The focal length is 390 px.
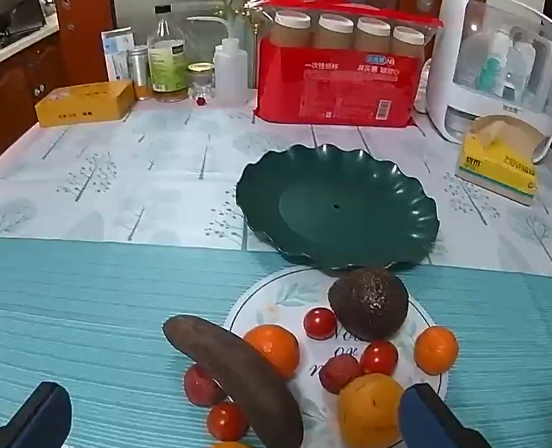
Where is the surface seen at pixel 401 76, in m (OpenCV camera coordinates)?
(0.214, -0.253, 0.607)

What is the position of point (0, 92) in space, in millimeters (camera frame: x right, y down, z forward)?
(-1182, -634, 1351)

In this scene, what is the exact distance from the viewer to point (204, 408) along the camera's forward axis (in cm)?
26.6

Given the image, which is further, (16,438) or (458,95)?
(458,95)

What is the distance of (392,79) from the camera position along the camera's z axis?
0.610m

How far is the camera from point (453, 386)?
293 mm

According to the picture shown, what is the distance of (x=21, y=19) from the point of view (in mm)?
1575

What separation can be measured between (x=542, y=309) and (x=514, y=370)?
4.30 inches

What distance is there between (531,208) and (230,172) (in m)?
0.469

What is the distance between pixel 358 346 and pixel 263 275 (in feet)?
0.380

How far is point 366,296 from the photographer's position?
30.3 cm

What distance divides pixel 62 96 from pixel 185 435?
668 millimetres

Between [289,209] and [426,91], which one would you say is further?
[426,91]

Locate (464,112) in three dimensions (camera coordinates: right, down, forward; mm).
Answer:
(331, -203, 612)

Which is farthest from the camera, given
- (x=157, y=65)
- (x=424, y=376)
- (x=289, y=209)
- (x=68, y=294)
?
(x=157, y=65)

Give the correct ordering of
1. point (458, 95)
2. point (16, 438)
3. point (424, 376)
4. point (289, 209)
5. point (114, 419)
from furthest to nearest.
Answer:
1. point (458, 95)
2. point (289, 209)
3. point (424, 376)
4. point (114, 419)
5. point (16, 438)

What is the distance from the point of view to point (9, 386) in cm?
25.4

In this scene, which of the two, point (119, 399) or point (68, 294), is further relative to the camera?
point (68, 294)

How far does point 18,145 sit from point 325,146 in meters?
0.536

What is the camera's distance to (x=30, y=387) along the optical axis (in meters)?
0.257

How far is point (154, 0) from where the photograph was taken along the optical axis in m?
0.697

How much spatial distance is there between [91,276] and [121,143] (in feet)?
0.972

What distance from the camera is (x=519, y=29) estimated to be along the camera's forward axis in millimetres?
584
